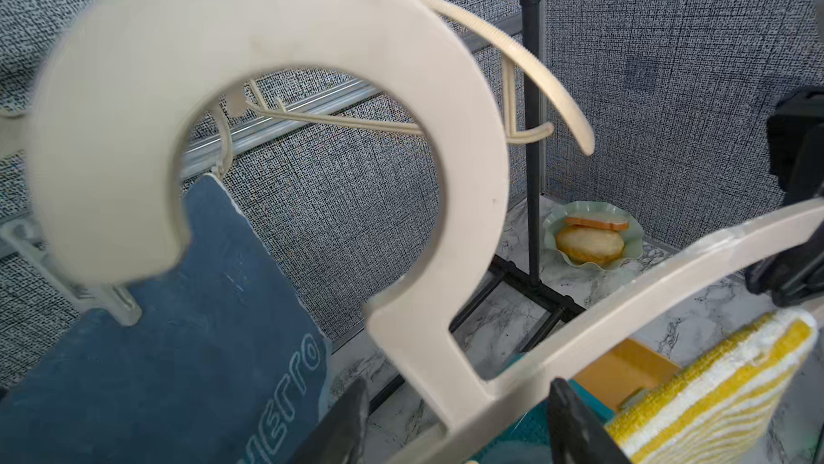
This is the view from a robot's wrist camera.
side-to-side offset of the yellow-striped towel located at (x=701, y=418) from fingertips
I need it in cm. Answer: Should be 10.8 centimetres right.
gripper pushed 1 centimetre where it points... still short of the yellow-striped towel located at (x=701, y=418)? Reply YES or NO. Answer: YES.
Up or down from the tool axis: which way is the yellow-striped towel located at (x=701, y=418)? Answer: The gripper should go down.
